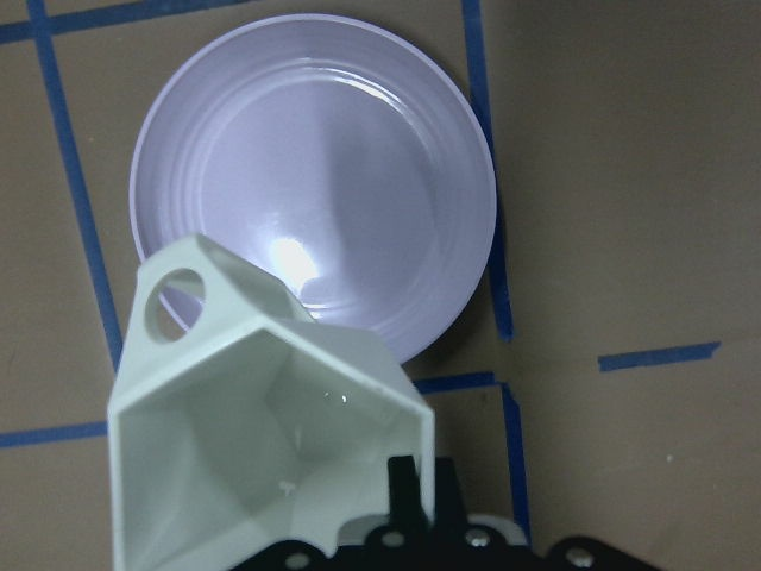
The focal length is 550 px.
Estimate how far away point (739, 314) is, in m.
0.332
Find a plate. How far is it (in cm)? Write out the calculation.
Position in the image: (310, 143)
Endpoints: (154, 101), (493, 235)
Size in the image = sqrt((493 - 154)^2 + (235 - 101)^2) = 365 px
Actual size: about 19.3 cm
Distance = focal length * actual size / size in the image = 550 * 19.3 / 365 = 29.1 cm
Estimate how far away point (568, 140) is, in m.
0.312
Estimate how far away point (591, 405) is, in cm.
34.6
